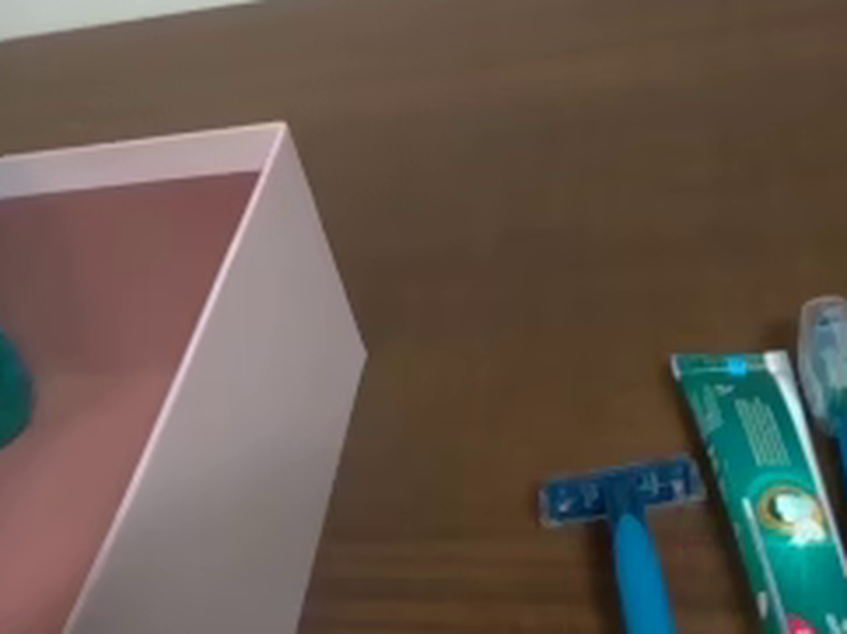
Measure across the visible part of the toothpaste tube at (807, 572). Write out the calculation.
Real size ≈ 2.1 cm
Endpoints: (755, 589), (845, 561)
Size in pixels = √((845 - 755)² + (589 - 561)²) = 94 px
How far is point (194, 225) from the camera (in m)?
0.352
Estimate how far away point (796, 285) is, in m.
0.363
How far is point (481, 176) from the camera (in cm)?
45.7
